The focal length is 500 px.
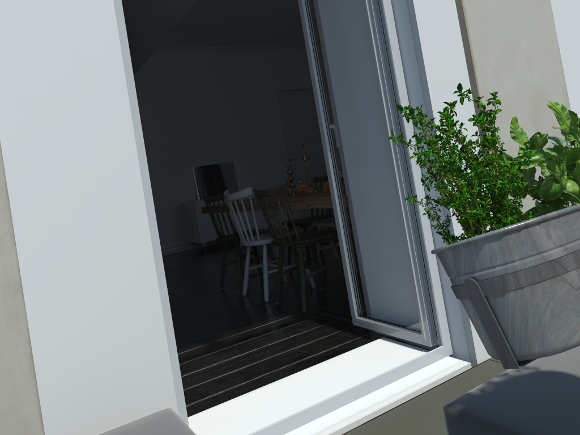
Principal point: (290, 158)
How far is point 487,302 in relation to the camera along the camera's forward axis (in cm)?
62

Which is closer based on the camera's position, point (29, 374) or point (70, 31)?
point (29, 374)

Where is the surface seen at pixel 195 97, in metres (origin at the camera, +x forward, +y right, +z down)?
(7.91, -1.50, -0.96)

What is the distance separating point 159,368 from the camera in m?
1.39

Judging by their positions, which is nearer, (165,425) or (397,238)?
(165,425)

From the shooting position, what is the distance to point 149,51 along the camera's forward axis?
6.19 meters

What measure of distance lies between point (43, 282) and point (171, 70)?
22.4 ft

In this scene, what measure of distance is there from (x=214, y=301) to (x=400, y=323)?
39.6ft

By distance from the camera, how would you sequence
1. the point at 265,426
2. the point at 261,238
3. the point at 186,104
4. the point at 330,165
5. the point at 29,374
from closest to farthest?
the point at 29,374 → the point at 265,426 → the point at 330,165 → the point at 261,238 → the point at 186,104

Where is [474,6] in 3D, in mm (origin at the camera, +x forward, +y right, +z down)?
(2114, 782, -642)

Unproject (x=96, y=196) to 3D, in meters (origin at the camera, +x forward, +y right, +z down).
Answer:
(1.36, -0.53, 0.10)

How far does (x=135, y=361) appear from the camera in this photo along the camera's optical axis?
136cm

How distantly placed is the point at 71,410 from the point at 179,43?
6.76 m

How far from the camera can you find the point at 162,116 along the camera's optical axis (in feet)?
25.0

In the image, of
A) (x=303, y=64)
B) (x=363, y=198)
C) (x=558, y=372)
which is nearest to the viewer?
(x=558, y=372)

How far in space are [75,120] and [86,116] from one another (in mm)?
31

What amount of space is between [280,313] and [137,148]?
204cm

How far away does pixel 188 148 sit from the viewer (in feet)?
25.5

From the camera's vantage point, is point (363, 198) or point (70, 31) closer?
point (70, 31)

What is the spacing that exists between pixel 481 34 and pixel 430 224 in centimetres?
83

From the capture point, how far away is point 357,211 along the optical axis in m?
15.2

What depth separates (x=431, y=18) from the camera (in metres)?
2.11

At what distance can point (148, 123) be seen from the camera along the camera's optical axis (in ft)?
24.6
